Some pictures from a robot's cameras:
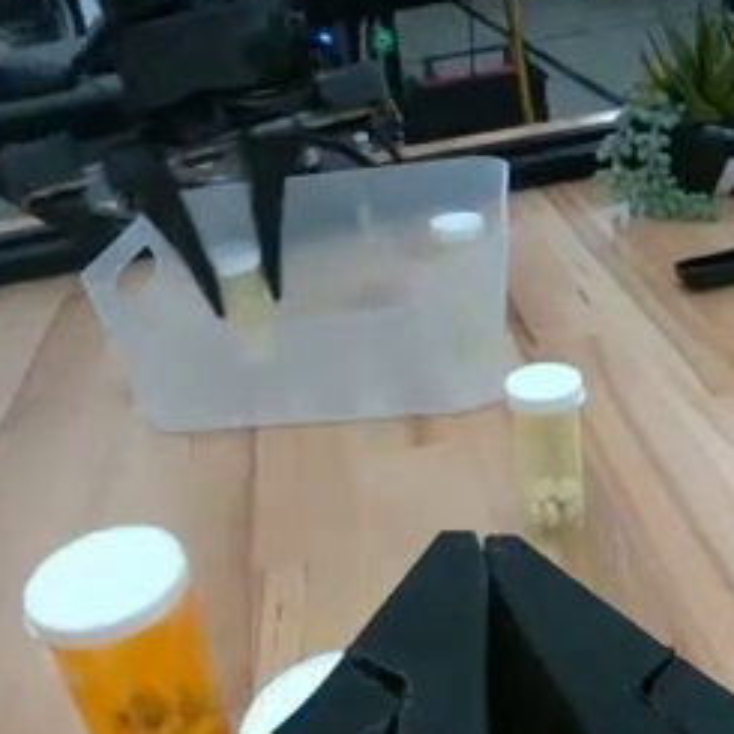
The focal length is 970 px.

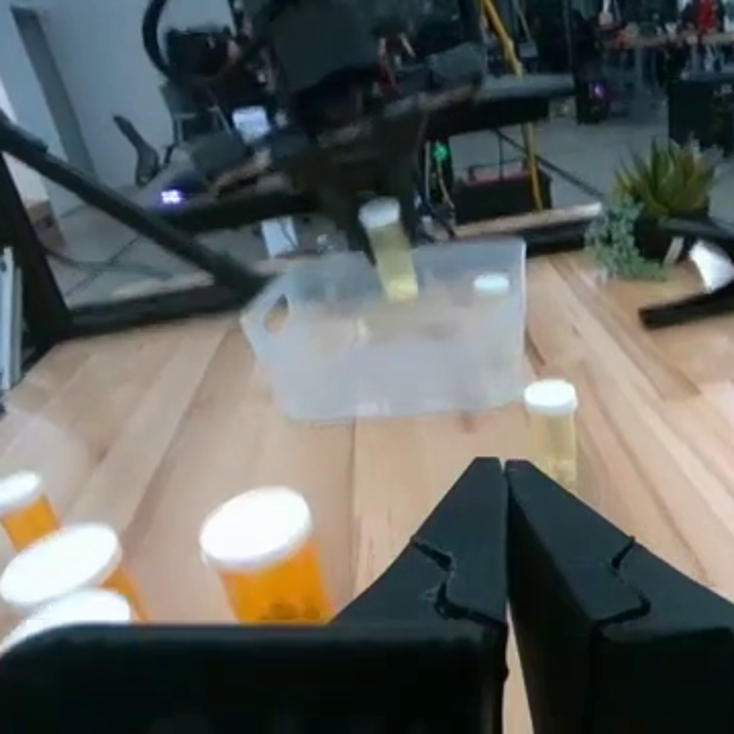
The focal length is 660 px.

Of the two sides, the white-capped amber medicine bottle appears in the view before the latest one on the right.
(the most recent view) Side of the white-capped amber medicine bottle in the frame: right.
